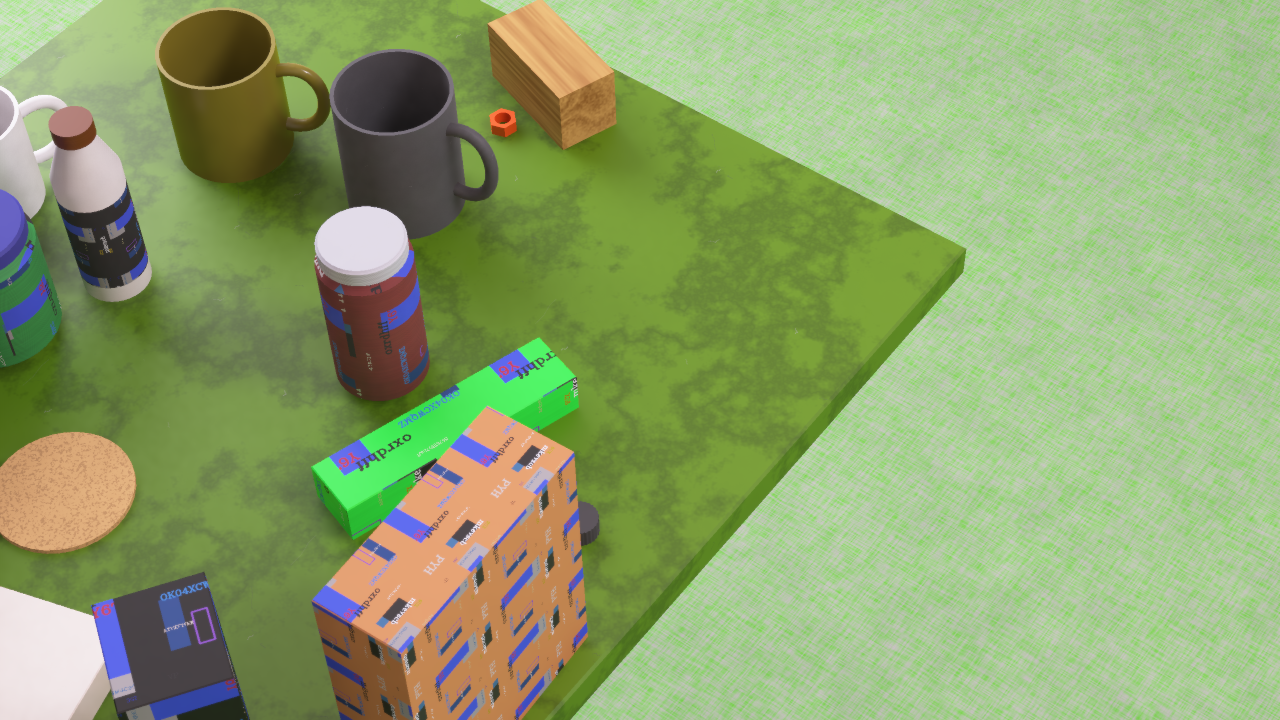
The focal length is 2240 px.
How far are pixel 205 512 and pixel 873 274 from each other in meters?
0.507

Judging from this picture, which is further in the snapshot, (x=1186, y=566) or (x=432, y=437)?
(x=1186, y=566)

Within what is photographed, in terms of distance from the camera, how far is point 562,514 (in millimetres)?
1320

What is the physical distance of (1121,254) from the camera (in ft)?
8.593

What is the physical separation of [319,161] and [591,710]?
0.754 m

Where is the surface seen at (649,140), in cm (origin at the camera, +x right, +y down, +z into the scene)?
(0.7, -16.9, 173.0)

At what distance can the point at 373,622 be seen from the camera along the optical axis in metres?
1.222

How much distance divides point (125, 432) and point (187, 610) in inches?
14.10

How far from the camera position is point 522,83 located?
5.685 feet

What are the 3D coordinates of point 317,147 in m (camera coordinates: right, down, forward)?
(-0.249, -0.164, 1.734)

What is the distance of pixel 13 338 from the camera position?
157.6 centimetres

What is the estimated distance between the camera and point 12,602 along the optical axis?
1440 mm

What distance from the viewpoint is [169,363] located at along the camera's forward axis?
5.249ft

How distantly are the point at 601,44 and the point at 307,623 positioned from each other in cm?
152.9

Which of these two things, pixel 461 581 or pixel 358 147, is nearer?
pixel 461 581

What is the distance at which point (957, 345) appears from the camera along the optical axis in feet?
8.326

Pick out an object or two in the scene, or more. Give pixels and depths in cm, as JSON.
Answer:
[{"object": "nut", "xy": [503, 117], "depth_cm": 174.3}, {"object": "jar", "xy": [371, 303], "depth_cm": 148.6}]
